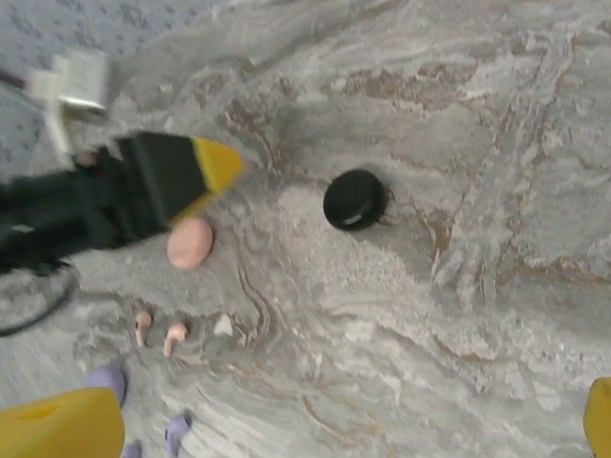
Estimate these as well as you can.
Input: Checking: how far is the lilac earbud at <181, 424> from my camera right now in inches? Reply in plain English.
Output: Approximately 14.7 inches.
Input: I'd like to know the vertical offset, gripper frame, from my fingers' line to the lilac earbud at <181, 424>. [inches] Reply in plain English.
Output: Approximately 9.0 inches down.
Input: Figure out whether the lilac earbud at <181, 424> lies left or right of the hand. Reply in plain English.
Output: My answer: left.
